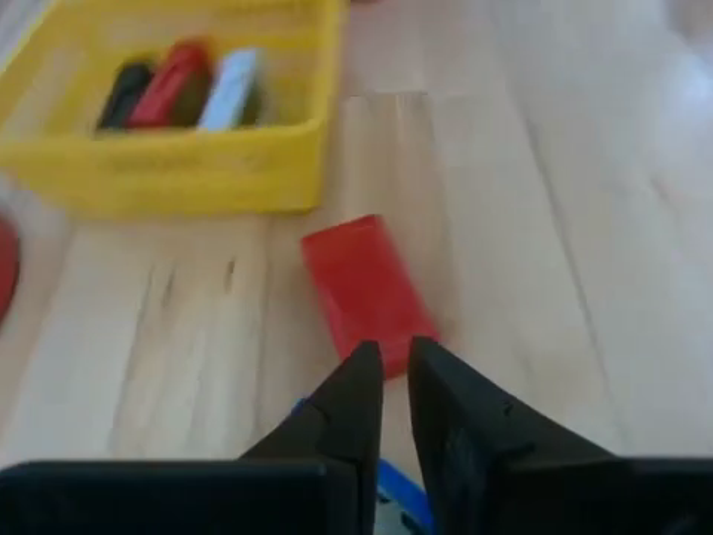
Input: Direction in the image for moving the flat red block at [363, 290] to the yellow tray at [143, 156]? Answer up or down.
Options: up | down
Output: up
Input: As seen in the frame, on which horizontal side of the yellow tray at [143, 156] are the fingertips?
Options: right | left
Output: right
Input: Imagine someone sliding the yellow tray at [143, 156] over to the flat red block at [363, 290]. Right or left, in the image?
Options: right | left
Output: right
